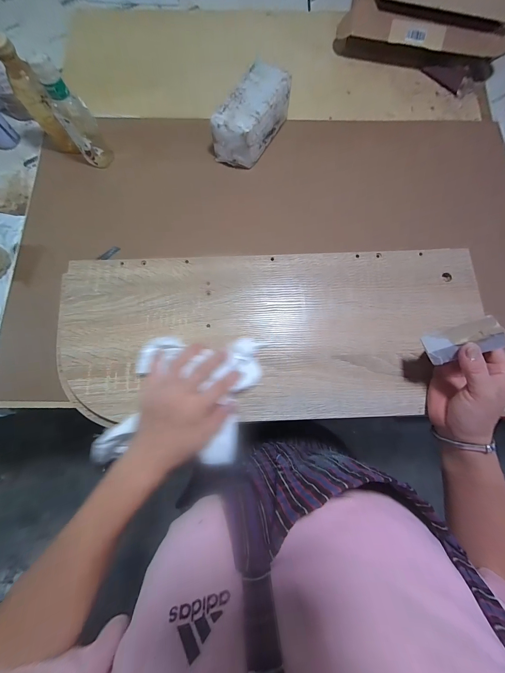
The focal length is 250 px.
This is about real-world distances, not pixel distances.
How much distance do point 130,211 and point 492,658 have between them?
853mm

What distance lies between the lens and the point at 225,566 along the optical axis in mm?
189

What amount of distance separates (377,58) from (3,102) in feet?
3.420

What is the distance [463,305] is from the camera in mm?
364

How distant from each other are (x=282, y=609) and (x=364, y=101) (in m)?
1.064

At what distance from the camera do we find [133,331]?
34.9cm

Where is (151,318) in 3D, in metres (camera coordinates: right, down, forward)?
(-0.142, -0.025, 0.352)

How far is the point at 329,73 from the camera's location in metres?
0.756

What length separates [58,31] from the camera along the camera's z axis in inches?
31.46

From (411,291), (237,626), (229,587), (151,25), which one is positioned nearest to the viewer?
(237,626)

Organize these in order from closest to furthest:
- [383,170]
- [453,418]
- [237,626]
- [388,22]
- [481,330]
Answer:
[237,626]
[481,330]
[453,418]
[383,170]
[388,22]

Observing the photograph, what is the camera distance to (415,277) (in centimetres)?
36.9

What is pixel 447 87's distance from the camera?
718 mm

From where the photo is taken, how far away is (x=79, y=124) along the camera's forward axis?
22.45 inches

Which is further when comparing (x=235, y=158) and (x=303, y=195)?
(x=303, y=195)

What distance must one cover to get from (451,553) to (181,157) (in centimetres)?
87.4

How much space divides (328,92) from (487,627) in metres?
1.098

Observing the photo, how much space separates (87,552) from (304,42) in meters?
1.273

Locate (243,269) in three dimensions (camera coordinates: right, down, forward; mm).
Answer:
(-13, -99, 370)

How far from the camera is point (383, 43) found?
705 millimetres

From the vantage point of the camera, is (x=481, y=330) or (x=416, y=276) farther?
(x=416, y=276)

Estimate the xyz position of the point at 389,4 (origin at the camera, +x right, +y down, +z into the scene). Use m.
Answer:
(0.355, -0.860, 0.647)

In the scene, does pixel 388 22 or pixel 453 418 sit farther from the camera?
pixel 388 22
